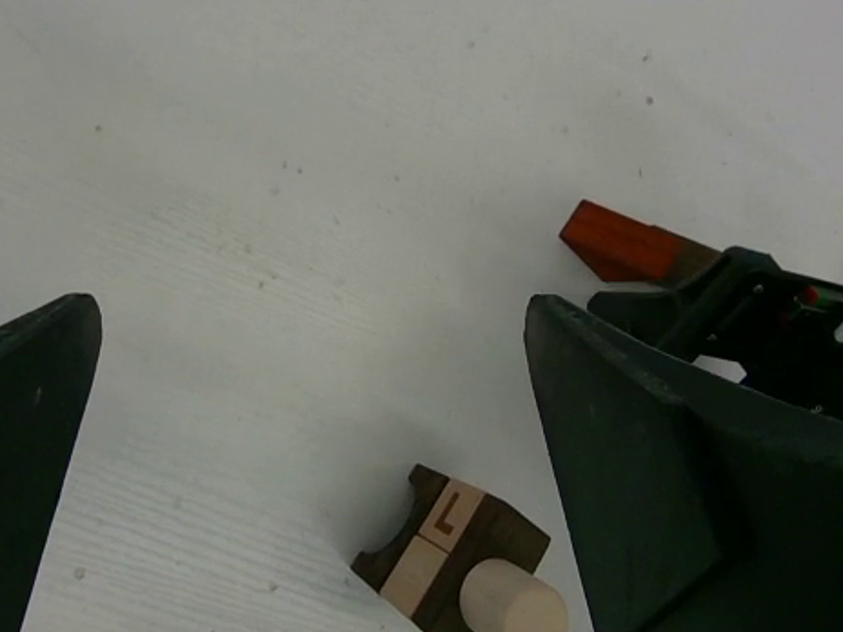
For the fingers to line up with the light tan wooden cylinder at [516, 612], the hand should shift 7.2 cm right.
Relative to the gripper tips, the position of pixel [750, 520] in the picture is lower.
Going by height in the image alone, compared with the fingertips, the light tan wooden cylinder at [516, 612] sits lower.
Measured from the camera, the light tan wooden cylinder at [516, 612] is 26.0 cm away.
